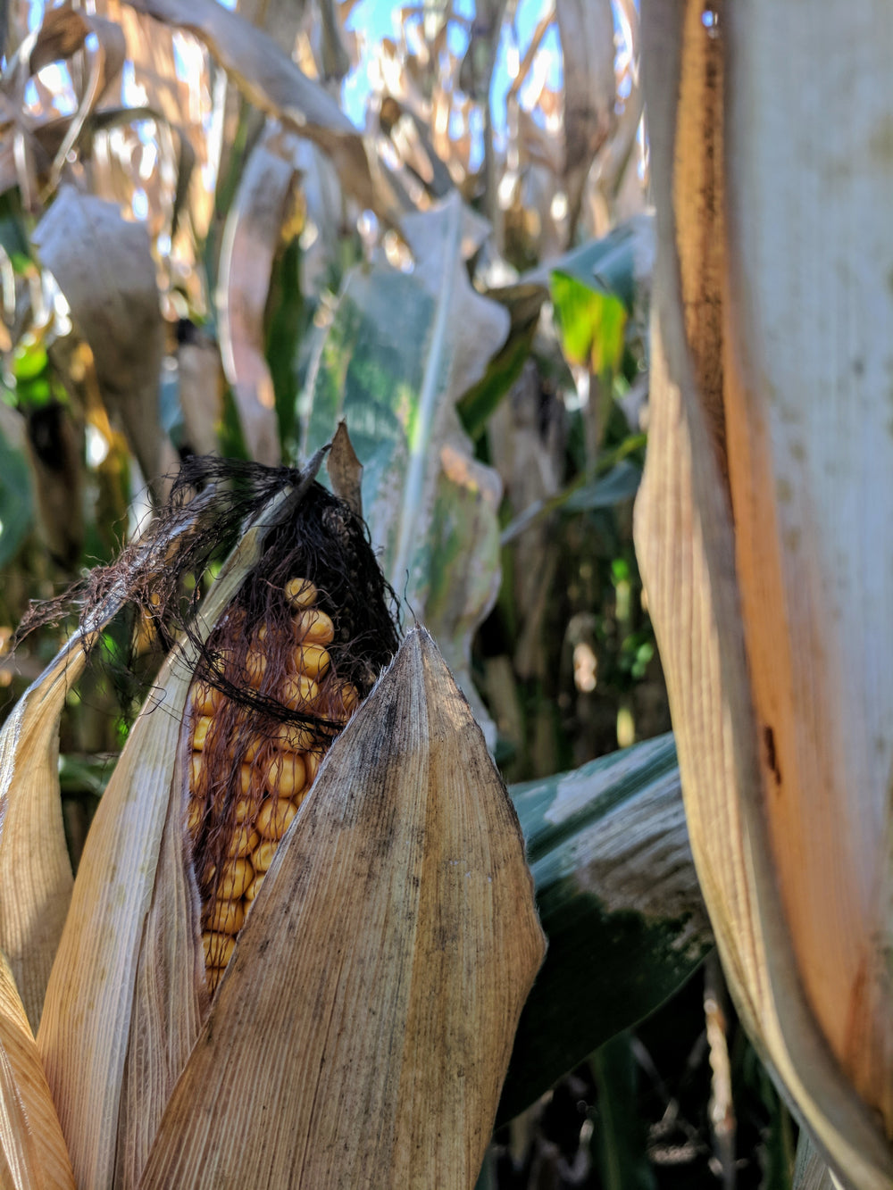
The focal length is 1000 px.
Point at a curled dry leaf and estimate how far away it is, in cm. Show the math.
Location: (420, 426)
Opposite edges: (405, 221), (486, 726)
Apparent size = √((486 - 405)² + (726 - 221)²) = 511 px
Physical size ≈ 19.1 cm
Distance from the camera = focal length · physical size / apparent size = 1000 · 19.1 / 511 = 37.4 cm
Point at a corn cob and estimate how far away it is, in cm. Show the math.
Location: (259, 760)
Opposite edges: (209, 988), (302, 578)
Apparent size = √((302 - 209)² + (988 - 578)²) = 420 px
Physical size ≈ 9.9 cm
Distance from the camera = focal length · physical size / apparent size = 1000 · 9.9 / 420 = 23.6 cm
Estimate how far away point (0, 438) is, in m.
0.434
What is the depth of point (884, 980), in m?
0.160
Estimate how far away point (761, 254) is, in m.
0.156
